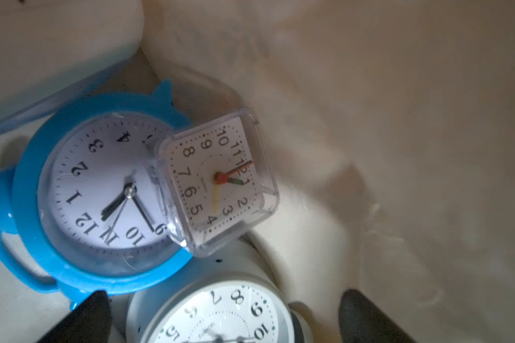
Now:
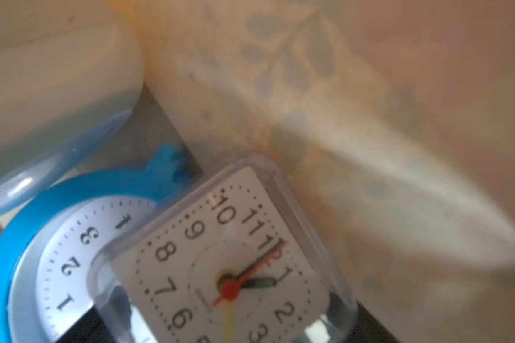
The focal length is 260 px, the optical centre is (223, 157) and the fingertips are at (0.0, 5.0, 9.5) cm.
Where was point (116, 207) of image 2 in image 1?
[118, 126]
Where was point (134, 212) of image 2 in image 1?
[132, 130]
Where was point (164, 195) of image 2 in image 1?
[170, 115]
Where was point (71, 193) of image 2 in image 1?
[91, 108]
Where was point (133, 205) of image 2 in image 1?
[131, 125]
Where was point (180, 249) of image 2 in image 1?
[196, 152]
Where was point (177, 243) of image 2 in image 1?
[196, 149]
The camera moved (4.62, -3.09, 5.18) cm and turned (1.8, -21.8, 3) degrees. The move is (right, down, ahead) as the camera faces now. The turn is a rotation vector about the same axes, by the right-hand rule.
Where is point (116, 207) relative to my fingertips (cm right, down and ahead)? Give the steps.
In image 1: (118, 126)
Lens distortion: small
Corrected for the turn = (118, 126) rotated by (-1.8, 21.8, -3) degrees = (221, 139)
Disparity in x = 221 - 116 = 105 px
Pixels from centre = 221 - 223 = -2 px
Depth = (focal length * move right - pixels from centre * move ahead) / disparity = (260 * 4.62 - (-2) * 5.18) / 105 = (1201.2 - (-10.36)) / 105 = 1211.56 / 105 = 11.5 cm
Right of the camera = (x - centre x) * depth / focal length = (116 - 223) * 11.5 / 260 = -4.7 cm
Down from the camera = (y - centre y) * depth / focal length = (207 - 157) * 11.5 / 260 = 2.2 cm
Offset = (right, down, depth) - fingertips = (-4.7, 2.2, 11.5) - (0.0, 5.0, 9.5) = (-4.7, -2.8, 2.0) cm
Between the fingers? no
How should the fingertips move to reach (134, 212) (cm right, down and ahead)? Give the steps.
In image 1: (132, 130)
Lens distortion: small
Corrected for the turn = (132, 130) rotated by (-1.8, 21.8, -3) degrees = (233, 142)
Disparity in x = 233 - 134 = 99 px
Pixels from centre = 233 - 223 = 10 px
Depth = (focal length * move right - pixels from centre * move ahead) / disparity = (260 * 4.62 - 10 * 5.18) / 99 = (1201.2 - 51.8) / 99 = 1149.4 / 99 = 11.6 cm
Right of the camera ~ -4.0 cm
Down from the camera ~ 2.3 cm
Offset = (right, down, depth) - fingertips = (-4.0, 2.3, 11.6) - (0.0, 5.0, 9.5) = (-4.0, -2.7, 2.1) cm
Between the fingers? no
